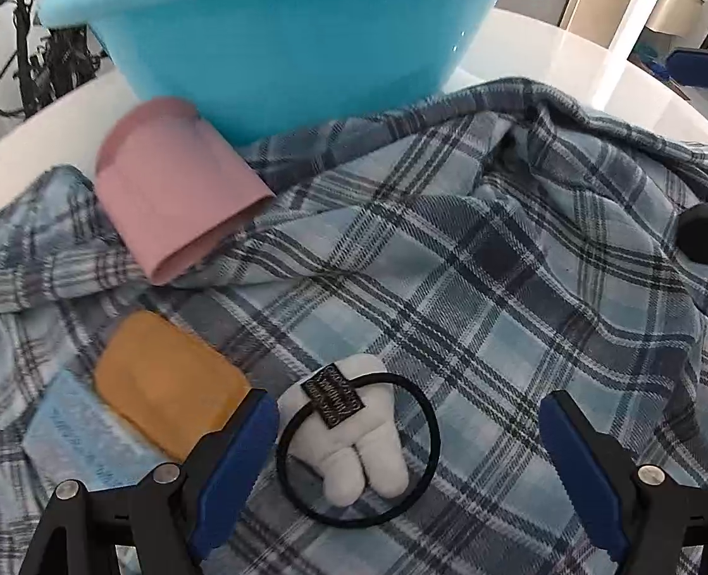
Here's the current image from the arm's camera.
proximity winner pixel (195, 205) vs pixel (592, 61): pixel (195, 205)
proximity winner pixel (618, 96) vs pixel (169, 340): pixel (169, 340)
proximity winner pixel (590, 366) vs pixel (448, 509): pixel (448, 509)
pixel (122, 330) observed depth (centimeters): 13
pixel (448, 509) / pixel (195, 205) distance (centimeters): 15
